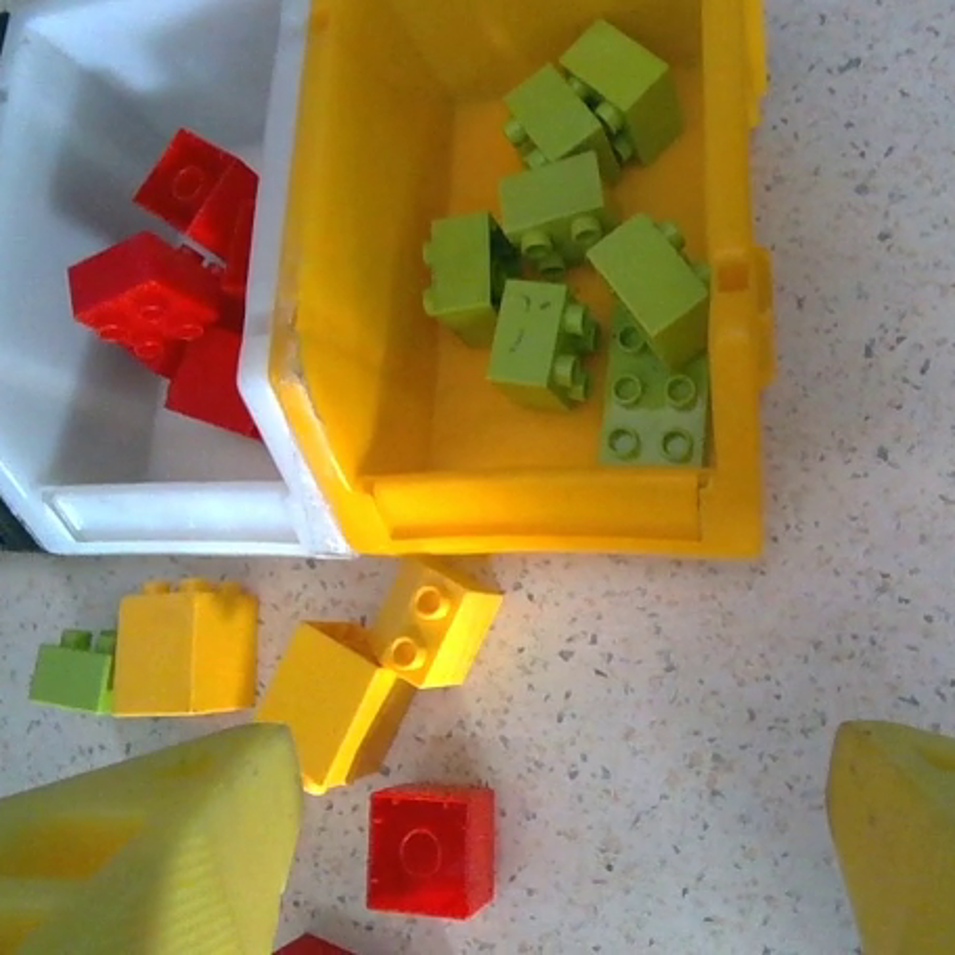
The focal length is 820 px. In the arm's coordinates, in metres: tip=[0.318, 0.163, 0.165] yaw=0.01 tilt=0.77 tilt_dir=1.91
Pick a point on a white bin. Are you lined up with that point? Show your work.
White bin: pixel (195, 45)
Where the gripper would land if lowered vertically: (721, 712)
Gap right in the picture ~ -0.153 m
Gap up in the picture ~ 0.217 m
Picture right, in the arm's axes = (cos(yaw), sin(yaw)) = (cos(0.01), sin(0.01)) = (1.000, 0.010)
Picture up, in the arm's axes = (-sin(yaw), cos(yaw)) = (-0.010, 1.000)
Move = gap right * picture right + gap up * picture up = -0.153 * (1.000, 0.010) + 0.217 * (-0.010, 1.000) = (-0.155, 0.215) m
Goal = tip + move = (0.318, 0.163) + (-0.155, 0.215) = (0.163, 0.378) m
Length of the move = sqrt((-0.155)**2 + 0.215**2) = 0.265 m
Lined up (within 0.02 m)? 0.265 >= 0.02, so no
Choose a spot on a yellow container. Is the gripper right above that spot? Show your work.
Yellow container: pixel (405, 168)
Where the gripper would land if lowered vertically: (721, 712)
Gap right in the picture ~ -0.084 m
Gap up in the picture ~ 0.168 m
Picture right, in the arm's axes = (cos(yaw), sin(yaw)) = (cos(0.01), sin(0.01)) = (1.000, 0.010)
Picture up, in the arm's axes = (-sin(yaw), cos(yaw)) = (-0.010, 1.000)
Move = gap right * picture right + gap up * picture up = -0.084 * (1.000, 0.010) + 0.168 * (-0.010, 1.000) = (-0.086, 0.167) m
Goal = tip + move = (0.318, 0.163) + (-0.086, 0.167) = (0.232, 0.330) m
Length of the move = sqrt((-0.086)**2 + 0.167**2) = 0.188 m
Lined up (within 0.02 m)? 0.188 >= 0.02, so no
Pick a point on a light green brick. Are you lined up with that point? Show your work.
Light green brick: pixel (543, 331)
Where the gripper would land if lowered vertically: (721, 712)
Gap right in the picture ~ -0.039 m
Gap up in the picture ~ 0.106 m
Picture right, in the arm's axes = (cos(yaw), sin(yaw)) = (cos(0.01), sin(0.01)) = (1.000, 0.010)
Picture up, in the arm's axes = (-sin(yaw), cos(yaw)) = (-0.010, 1.000)
Move = gap right * picture right + gap up * picture up = -0.039 * (1.000, 0.010) + 0.106 * (-0.010, 1.000) = (-0.040, 0.106) m
Goal = tip + move = (0.318, 0.163) + (-0.040, 0.106) = (0.278, 0.269) m
Length of the move = sqrt((-0.040)**2 + 0.106**2) = 0.113 m
Lined up (within 0.02 m)? 0.113 >= 0.02, so no
